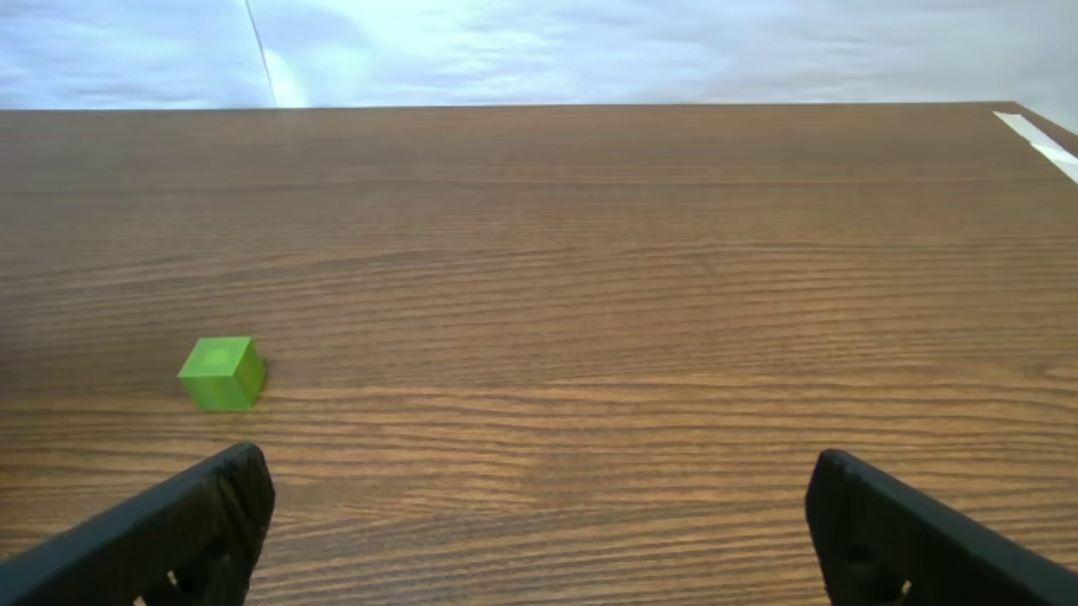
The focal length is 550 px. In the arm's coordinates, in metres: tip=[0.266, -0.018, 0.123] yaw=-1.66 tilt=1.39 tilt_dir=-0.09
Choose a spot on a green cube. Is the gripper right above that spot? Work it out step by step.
Green cube: pixel (221, 371)
Going straight down, the gripper lands: below the image
Gap right in the image ≈ -0.156 m
Gap up in the image ≈ 0.128 m
Image right, in the arm's axes = (cos(yaw), sin(yaw)) = (cos(-1.66), sin(-1.66)) = (-0.089, -0.996)
Image up, in the arm's axes = (-sin(yaw), cos(yaw)) = (0.996, -0.089)
Move = gap right × image right + gap up × image up = -0.156 × (-0.089, -0.996) + 0.128 × (0.996, -0.089) = (0.141, 0.144) m
Target = tip + move = (0.266, -0.018) + (0.141, 0.144) = (0.407, 0.126) m
Distance to move = √(0.141² + 0.144²) = 0.202 m
Lined up (within 0.02 m)? 0.202 ≥ 0.02, so no
